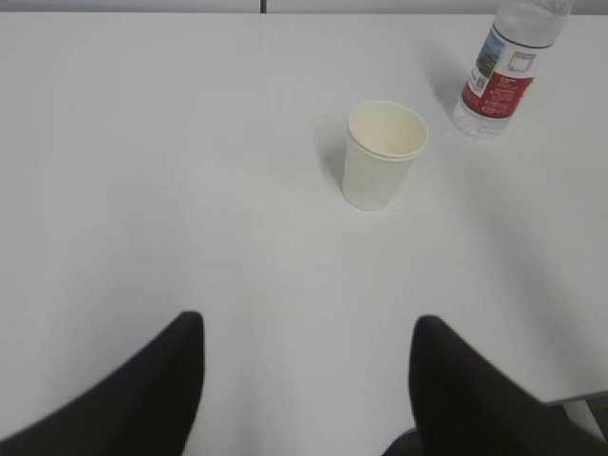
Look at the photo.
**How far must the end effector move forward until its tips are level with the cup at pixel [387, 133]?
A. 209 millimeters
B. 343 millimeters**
B

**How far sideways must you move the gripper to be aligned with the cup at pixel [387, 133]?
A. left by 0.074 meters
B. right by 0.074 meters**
B

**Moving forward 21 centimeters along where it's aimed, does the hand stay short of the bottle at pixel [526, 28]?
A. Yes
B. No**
A

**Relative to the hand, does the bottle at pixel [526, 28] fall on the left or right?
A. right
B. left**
A

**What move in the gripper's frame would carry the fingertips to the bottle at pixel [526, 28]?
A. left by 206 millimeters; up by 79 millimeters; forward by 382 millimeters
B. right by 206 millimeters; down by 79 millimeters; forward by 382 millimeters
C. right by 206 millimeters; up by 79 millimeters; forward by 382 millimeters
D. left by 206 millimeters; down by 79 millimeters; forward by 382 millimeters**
C

